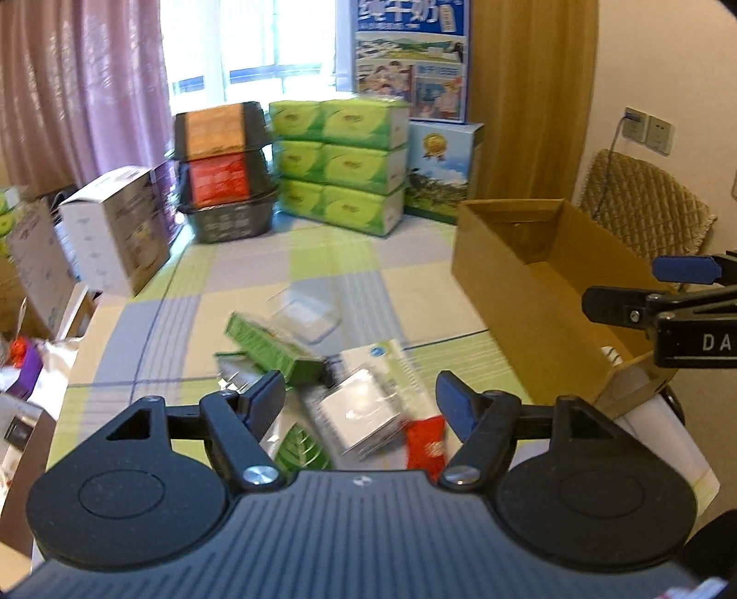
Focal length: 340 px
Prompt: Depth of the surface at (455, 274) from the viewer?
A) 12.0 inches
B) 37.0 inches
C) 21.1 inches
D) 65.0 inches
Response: C)

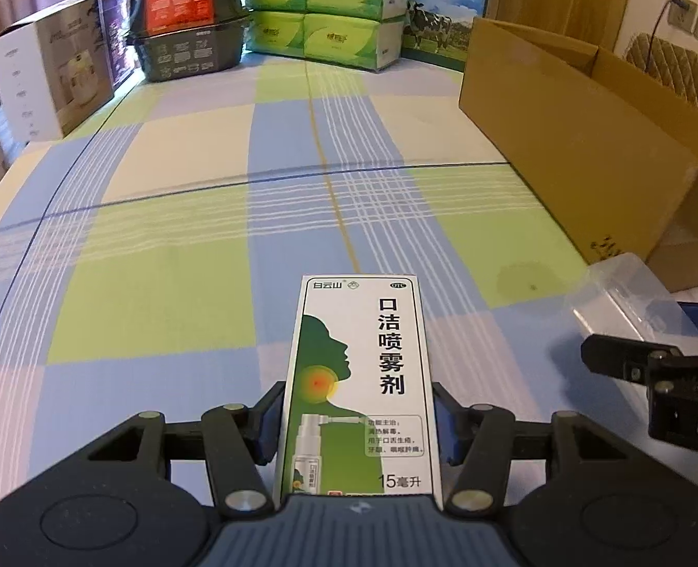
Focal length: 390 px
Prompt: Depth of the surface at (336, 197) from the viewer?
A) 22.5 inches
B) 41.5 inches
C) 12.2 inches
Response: C)

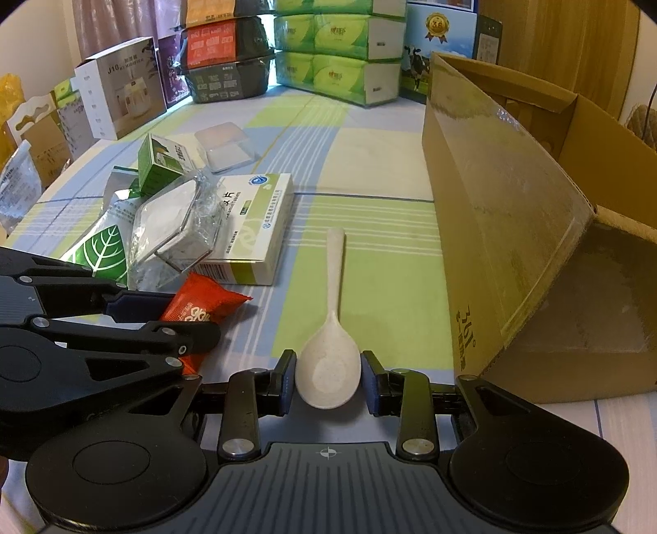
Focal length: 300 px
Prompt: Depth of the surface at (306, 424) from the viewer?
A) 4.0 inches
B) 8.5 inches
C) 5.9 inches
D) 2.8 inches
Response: C)

